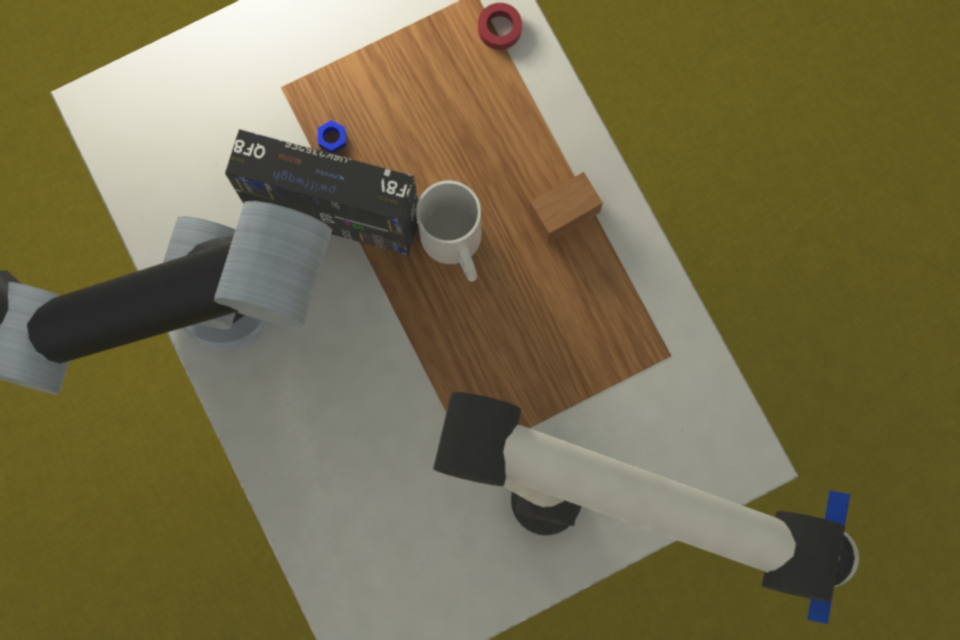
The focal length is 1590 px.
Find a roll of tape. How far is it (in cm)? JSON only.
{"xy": [499, 12], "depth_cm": 189.9}
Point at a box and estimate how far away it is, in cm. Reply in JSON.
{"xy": [327, 189], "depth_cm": 170.0}
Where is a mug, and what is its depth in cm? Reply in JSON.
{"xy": [449, 222], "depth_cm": 186.2}
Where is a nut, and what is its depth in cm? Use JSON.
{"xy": [327, 129], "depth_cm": 187.7}
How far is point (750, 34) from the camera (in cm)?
269.6
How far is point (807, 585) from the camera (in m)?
1.340
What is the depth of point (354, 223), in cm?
177.0
